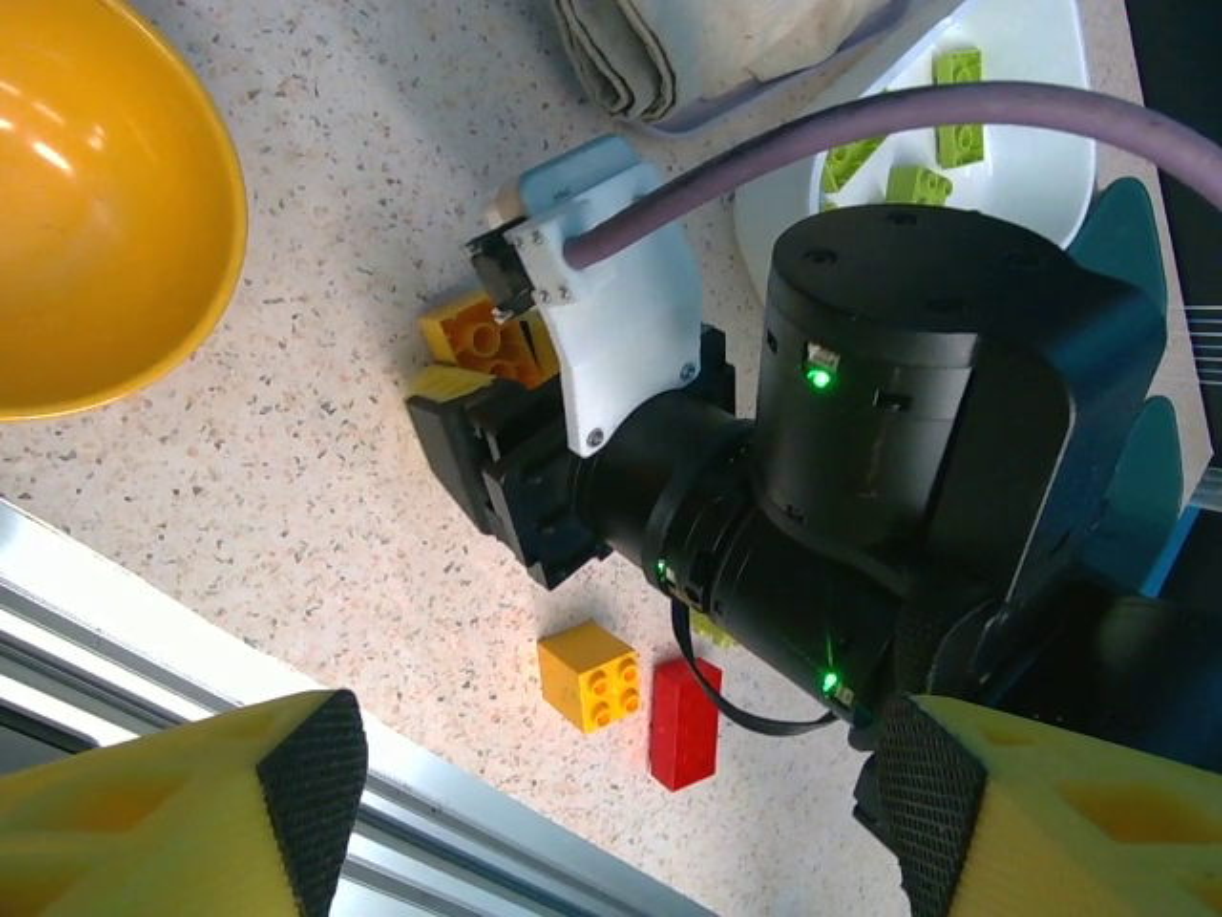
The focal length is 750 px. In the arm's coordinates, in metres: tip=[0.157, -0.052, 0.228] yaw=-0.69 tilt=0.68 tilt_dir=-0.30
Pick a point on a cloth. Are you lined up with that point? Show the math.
Cloth: at (646, 56)
Spot straight below the gripper: (258, 441)
Gap right in the picture ≈ 0.143 m
Gap up in the picture ≈ 0.140 m
Picture right, in the arm's axes = (cos(yaw), sin(yaw)) = (cos(-0.69), sin(-0.69)) = (0.771, -0.637)
Picture up, in the arm's axes = (-sin(yaw), cos(yaw)) = (0.637, 0.771)
Move = gap right · picture right + gap up · picture up = 0.143 · (0.771, -0.637) + 0.140 · (0.637, 0.771) = (0.199, 0.017) m
Target = tip + move = (0.157, -0.052) + (0.199, 0.017) = (0.356, -0.035) m
Distance to move = √(0.199² + 0.017²) = 0.200 m
Lined up (within 0.02 m)? 0.200 ≥ 0.02, so no
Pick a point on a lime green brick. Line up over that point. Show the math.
Lime green brick: at (909, 182)
Spot straight below the gripper: (258, 441)
Gap right in the picture ≈ 0.351 m
Gap up in the picture ≈ 0.112 m
Picture right, in the arm's axes = (cos(yaw), sin(yaw)) = (cos(-0.69), sin(-0.69)) = (0.771, -0.637)
Picture up, in the arm's axes = (-sin(yaw), cos(yaw)) = (0.637, 0.771)
Move = gap right · picture right + gap up · picture up = 0.351 · (0.771, -0.637) + 0.112 · (0.637, 0.771) = (0.342, -0.137) m
Target = tip + move = (0.157, -0.052) + (0.342, -0.137) = (0.499, -0.189) m
Distance to move = √(0.342² + (-0.137)²) = 0.368 m
Lined up before moving (within 0.02 m)? 0.368 ≥ 0.02, so no
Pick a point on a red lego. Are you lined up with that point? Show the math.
Red lego: at (684, 715)
Spot straight below the gripper: (258, 441)
Gap right in the picture ≈ 0.185 m
Gap up in the picture ≈ -0.166 m
Picture right, in the arm's axes = (cos(yaw), sin(yaw)) = (cos(-0.69), sin(-0.69)) = (0.771, -0.637)
Picture up, in the arm's axes = (-sin(yaw), cos(yaw)) = (0.637, 0.771)
Move = gap right · picture right + gap up · picture up = 0.185 · (0.771, -0.637) + (-0.166) · (0.637, 0.771) = (0.037, -0.246) m
Target = tip + move = (0.157, -0.052) + (0.037, -0.246) = (0.194, -0.298) m
Distance to move = √(0.037² + (-0.246)²) = 0.249 m
Lined up (within 0.02 m)? 0.249 ≥ 0.02, so no
